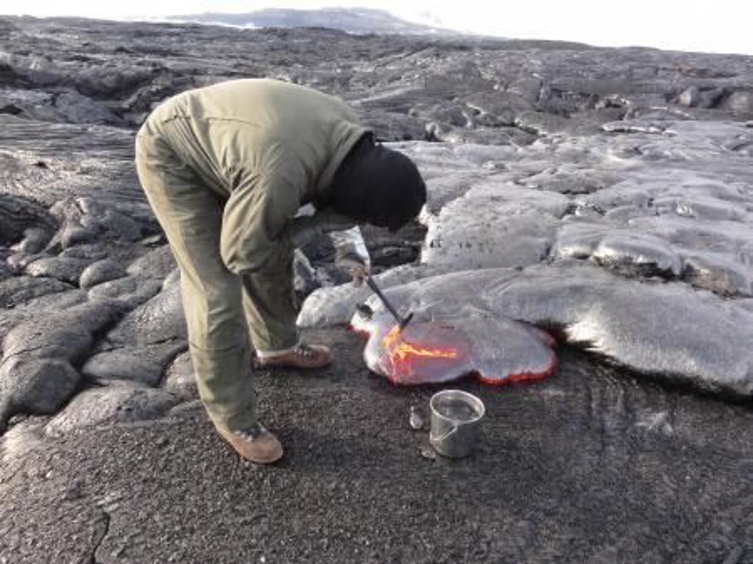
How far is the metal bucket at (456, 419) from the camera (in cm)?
275.4
